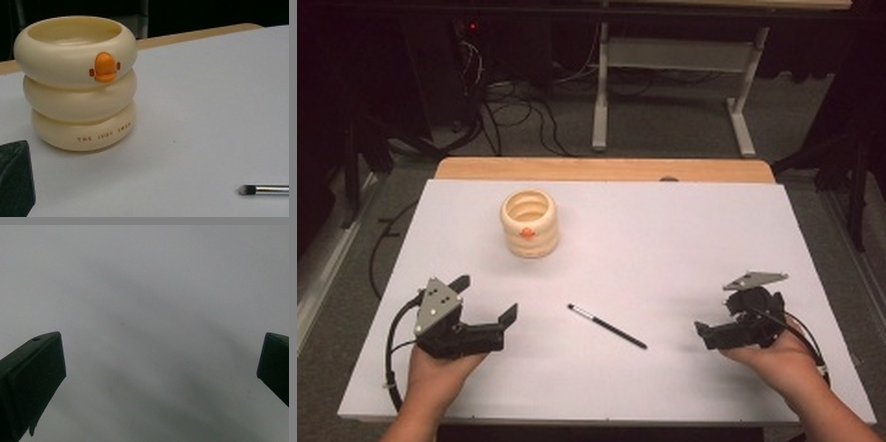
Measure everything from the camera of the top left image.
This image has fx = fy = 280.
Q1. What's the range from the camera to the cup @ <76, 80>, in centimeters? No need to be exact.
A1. Approximately 21 cm

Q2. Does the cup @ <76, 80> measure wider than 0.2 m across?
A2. Nope

